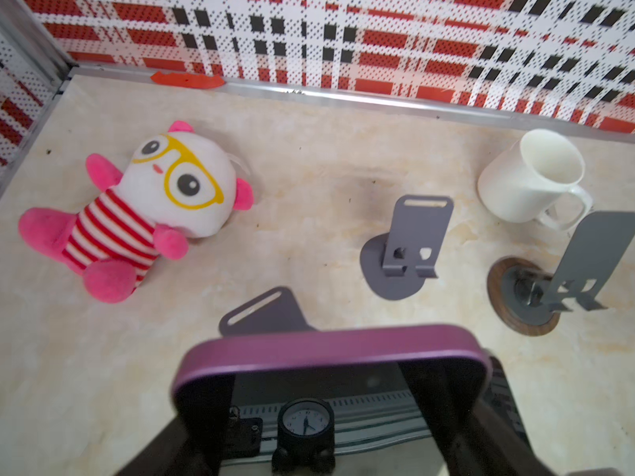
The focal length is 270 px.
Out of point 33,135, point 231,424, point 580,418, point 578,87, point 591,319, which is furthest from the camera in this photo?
point 578,87

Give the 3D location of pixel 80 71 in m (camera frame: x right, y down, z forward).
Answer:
(-0.383, -0.253, 0.460)

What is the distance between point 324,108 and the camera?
43.4 centimetres

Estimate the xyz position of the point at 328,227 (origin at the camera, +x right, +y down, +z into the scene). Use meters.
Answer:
(0.016, -0.014, 0.357)

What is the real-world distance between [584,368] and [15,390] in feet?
2.00

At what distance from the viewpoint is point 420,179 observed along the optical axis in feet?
1.28

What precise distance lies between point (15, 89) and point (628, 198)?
3.140 ft

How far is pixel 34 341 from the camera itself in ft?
0.97

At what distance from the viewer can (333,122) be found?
1.397ft

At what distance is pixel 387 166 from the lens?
398 millimetres

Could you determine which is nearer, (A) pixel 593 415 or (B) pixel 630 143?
(A) pixel 593 415

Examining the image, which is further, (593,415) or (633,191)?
(633,191)

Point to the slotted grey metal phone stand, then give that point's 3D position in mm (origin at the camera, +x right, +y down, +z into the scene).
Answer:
(266, 313), at (-39, 55, 210)

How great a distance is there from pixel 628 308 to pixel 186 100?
0.69m

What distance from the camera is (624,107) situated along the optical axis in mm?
448

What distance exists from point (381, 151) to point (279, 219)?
0.19 m

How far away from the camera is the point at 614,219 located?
22.7 centimetres

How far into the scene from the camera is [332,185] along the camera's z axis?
382 millimetres
